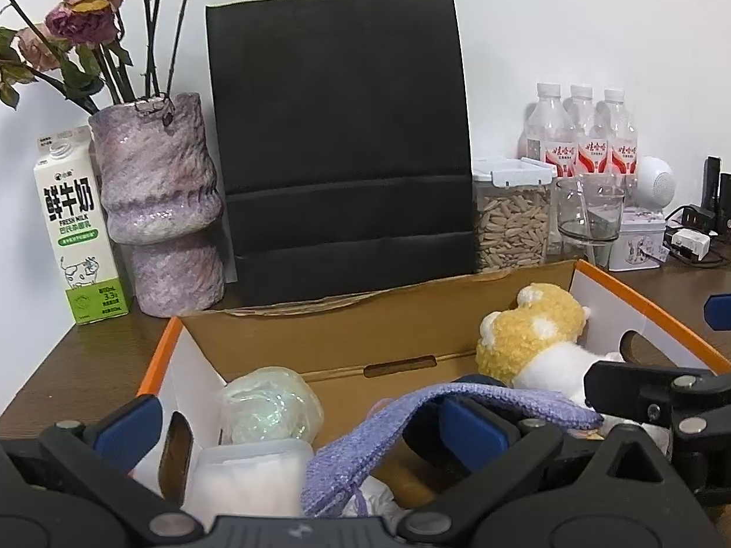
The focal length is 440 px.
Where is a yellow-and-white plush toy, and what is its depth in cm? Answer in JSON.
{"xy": [533, 343], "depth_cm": 25.0}
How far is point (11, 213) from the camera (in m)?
0.547
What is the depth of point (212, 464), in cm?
21.1
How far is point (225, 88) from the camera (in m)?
0.394
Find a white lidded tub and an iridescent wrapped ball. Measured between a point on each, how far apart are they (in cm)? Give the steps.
White lidded tub: pixel (247, 477), depth ≈ 20.0 cm
Iridescent wrapped ball: pixel (270, 410), depth ≈ 22.9 cm
Offset in the image plane ≈ 2.9 cm
Depth offset = 22.9 − 20.0 = 2.9 cm
Distance = √(offset in the image plane² + depth offset²) = √(2.9² + 2.9²) = 4.1 cm
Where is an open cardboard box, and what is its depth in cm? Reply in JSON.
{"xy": [305, 331], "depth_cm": 32.3}
